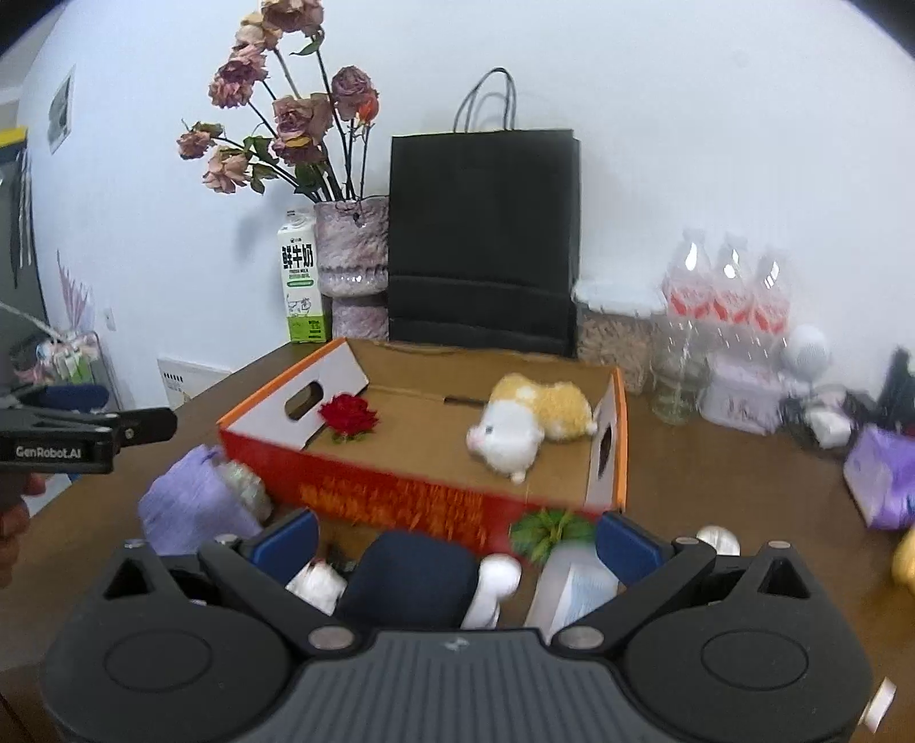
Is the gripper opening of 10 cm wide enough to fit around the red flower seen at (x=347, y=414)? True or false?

True

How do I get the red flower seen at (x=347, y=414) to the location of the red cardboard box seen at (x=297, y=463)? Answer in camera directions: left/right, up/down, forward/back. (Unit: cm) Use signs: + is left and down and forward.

(0.8, 3.7, -12.7)

